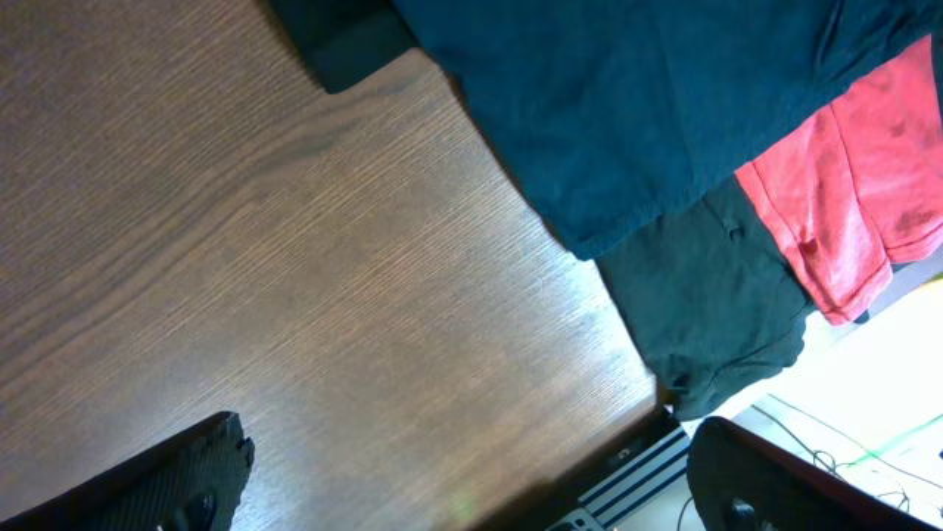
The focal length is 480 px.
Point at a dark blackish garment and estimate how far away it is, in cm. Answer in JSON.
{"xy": [715, 307], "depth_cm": 34.2}
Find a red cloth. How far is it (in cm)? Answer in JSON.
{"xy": [843, 185], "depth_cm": 31.5}
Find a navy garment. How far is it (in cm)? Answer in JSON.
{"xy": [634, 95], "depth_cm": 25.9}
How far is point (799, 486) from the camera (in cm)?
6.6
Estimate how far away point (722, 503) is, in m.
0.084
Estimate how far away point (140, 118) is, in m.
0.231
